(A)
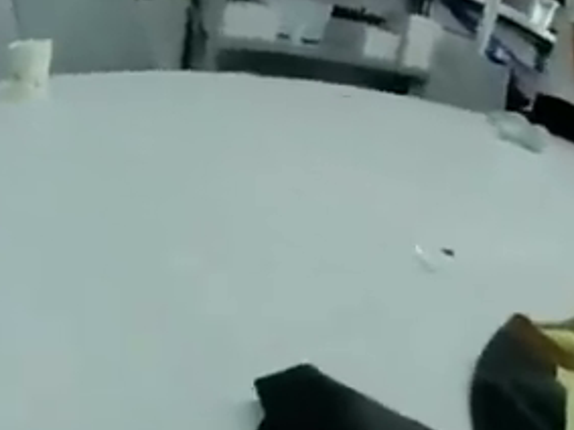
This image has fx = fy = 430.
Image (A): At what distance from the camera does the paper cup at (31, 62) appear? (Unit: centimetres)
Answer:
49.5
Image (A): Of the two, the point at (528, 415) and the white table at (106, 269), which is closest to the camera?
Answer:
point at (528, 415)
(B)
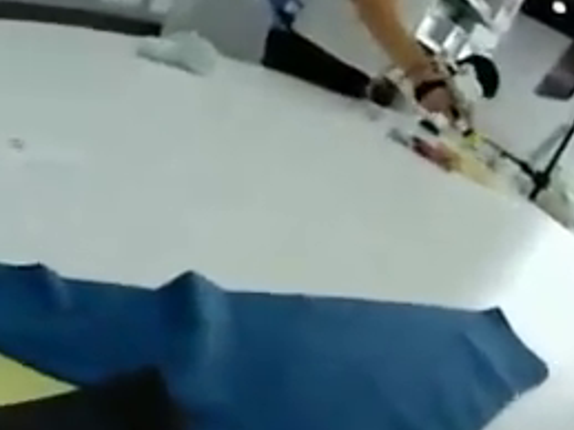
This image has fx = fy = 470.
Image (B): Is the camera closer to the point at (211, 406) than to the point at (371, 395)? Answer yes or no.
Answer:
yes
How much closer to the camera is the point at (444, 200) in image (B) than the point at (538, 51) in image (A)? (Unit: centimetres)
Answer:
237.4
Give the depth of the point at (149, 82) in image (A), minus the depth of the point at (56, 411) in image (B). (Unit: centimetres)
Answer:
52.5
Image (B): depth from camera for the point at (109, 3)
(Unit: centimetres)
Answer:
178.9
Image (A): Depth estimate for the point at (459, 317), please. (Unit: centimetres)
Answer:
25.6
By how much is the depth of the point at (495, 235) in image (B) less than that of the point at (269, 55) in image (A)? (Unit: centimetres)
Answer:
161.0
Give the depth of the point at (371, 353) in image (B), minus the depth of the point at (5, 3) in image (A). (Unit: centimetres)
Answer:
-137.7
